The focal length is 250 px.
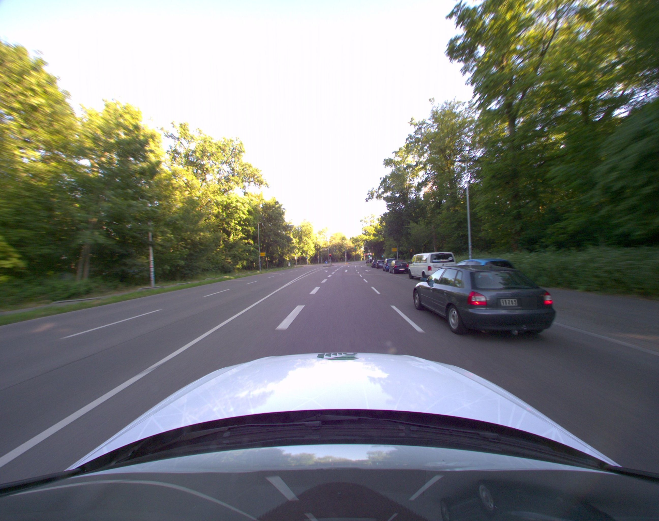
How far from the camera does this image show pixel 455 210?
2906 cm

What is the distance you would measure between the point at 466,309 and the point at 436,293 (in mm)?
1300

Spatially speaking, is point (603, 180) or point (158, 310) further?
point (603, 180)

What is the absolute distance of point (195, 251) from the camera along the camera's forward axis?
23765mm

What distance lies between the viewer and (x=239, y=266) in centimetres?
3604

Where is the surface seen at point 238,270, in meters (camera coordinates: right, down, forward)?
(-14.00, 1.69, 35.99)

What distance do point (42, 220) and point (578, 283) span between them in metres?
24.5

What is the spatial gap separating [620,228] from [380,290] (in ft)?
28.7

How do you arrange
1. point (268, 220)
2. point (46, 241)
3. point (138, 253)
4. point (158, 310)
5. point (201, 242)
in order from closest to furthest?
point (158, 310), point (46, 241), point (138, 253), point (201, 242), point (268, 220)

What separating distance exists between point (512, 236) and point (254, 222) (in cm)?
3293

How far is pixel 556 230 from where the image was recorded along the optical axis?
47.3 feet

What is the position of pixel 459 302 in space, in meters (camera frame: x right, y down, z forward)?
(2.47, 0.84, 4.86)

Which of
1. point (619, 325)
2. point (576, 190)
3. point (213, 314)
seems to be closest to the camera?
point (619, 325)

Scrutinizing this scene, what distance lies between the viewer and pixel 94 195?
52.8 feet

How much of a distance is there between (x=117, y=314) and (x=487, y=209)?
70.7ft

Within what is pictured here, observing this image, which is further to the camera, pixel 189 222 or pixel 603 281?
pixel 189 222

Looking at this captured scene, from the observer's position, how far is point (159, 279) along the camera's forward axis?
21458mm

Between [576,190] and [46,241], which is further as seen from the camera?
[46,241]

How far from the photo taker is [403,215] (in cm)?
4078

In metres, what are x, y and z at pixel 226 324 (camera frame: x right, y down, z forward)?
(-2.65, 1.60, 6.07)

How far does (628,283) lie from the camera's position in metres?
8.27

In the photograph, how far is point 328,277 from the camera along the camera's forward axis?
22718 millimetres

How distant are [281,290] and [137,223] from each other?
9.96 meters
